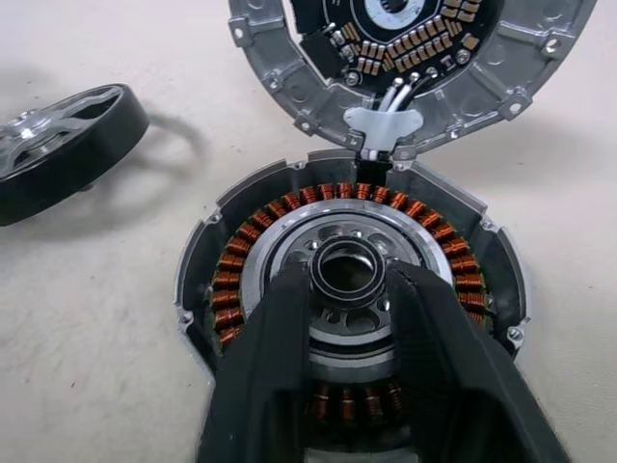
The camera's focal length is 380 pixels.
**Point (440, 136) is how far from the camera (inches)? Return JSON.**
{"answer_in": 4.8}

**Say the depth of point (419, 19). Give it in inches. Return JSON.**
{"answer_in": 4.1}

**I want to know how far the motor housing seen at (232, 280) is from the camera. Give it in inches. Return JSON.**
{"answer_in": 4.4}

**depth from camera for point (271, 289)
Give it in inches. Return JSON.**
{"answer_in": 3.2}

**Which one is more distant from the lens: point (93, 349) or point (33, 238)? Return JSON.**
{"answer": "point (33, 238)"}

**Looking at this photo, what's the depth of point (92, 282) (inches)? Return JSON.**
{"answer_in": 5.5}

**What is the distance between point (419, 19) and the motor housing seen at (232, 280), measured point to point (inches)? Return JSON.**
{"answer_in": 3.6}

